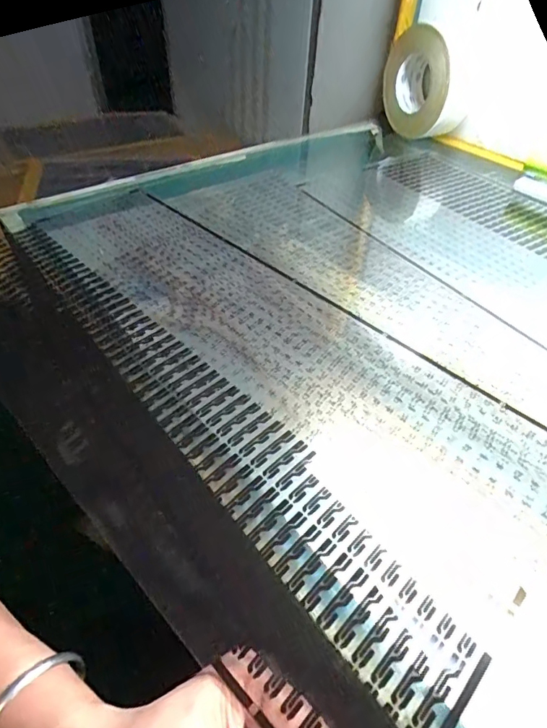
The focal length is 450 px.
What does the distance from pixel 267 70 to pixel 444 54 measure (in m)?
0.442

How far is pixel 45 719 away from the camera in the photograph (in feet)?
0.640

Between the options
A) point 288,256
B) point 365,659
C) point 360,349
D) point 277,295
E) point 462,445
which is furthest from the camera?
point 288,256

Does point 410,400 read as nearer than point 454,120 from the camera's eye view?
Yes

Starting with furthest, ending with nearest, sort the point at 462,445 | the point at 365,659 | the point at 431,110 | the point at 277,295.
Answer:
the point at 431,110
the point at 277,295
the point at 462,445
the point at 365,659

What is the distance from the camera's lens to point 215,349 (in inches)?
12.65

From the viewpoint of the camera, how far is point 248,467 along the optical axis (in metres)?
0.257

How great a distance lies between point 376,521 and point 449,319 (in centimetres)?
19.8

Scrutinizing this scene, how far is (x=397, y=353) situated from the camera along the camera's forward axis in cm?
33.4

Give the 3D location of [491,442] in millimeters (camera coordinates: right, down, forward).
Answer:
(137, 49, 282)

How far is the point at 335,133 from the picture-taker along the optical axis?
25.50 inches

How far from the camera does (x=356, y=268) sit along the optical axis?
40.7 centimetres

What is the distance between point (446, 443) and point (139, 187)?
1.279 ft

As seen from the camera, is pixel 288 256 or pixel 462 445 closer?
pixel 462 445

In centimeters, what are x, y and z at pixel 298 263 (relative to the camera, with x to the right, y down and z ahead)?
(2.2, -9.1, 40.4)

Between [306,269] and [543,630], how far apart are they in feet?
0.976

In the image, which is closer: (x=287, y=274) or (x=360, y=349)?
(x=360, y=349)

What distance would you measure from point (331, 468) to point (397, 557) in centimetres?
5.8

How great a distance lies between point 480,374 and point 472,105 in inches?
19.30

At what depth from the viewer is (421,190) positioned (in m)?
0.657

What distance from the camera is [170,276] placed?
37.3cm

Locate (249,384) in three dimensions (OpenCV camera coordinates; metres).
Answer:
(-0.016, 0.014, 0.300)

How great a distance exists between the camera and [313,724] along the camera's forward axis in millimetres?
188
